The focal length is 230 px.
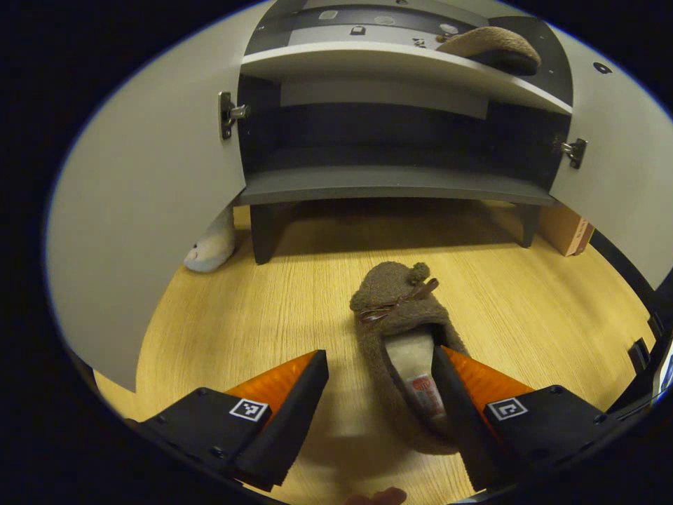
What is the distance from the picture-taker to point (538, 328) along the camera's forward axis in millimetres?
190

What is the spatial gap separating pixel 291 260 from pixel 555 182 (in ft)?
1.61

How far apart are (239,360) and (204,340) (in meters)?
0.06

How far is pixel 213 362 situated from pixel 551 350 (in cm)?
42.1

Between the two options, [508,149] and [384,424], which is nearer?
[384,424]

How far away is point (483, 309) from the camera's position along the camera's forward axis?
0.768 ft

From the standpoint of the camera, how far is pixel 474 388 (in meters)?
0.07

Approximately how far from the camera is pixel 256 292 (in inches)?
11.60

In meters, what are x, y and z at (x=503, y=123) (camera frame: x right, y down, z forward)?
(0.366, -0.356, 0.330)

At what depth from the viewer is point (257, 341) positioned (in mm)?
232

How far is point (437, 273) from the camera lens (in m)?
0.29

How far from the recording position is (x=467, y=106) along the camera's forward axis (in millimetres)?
367

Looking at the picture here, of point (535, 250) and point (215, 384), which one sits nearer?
point (215, 384)

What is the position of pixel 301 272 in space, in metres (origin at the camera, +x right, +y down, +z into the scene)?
(-0.050, 0.032, 0.319)

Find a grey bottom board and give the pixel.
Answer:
[393,186]

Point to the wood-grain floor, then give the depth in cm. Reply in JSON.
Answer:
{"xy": [534, 308], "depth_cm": 21.6}

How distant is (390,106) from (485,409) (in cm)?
57.6

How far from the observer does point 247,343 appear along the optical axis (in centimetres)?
23.1

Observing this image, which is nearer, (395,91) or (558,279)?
(558,279)
